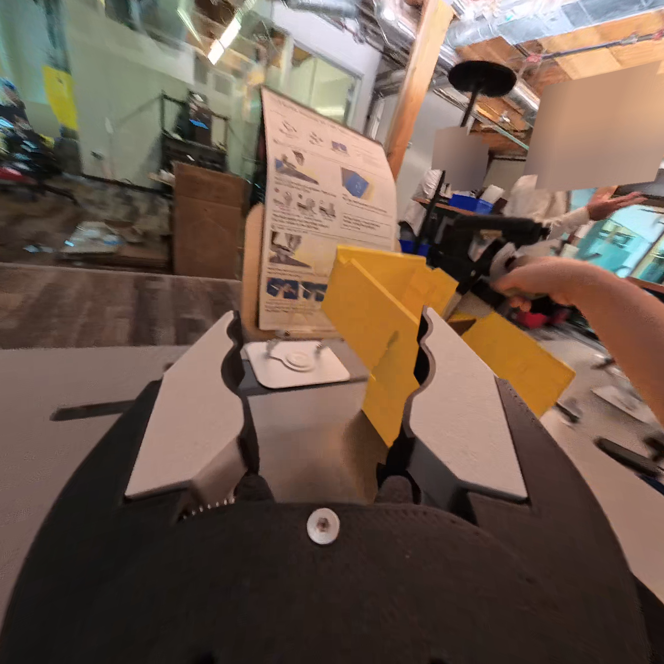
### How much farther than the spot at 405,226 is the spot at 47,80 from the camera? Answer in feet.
About 5.6 feet.

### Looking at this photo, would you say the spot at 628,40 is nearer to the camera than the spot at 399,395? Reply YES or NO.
NO.

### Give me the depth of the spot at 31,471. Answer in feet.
About 1.1 feet.

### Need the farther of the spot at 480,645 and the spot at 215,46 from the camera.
The spot at 215,46.

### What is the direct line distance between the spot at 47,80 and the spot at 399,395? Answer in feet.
About 26.8 feet.

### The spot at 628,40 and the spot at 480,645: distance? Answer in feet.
About 14.5 feet.

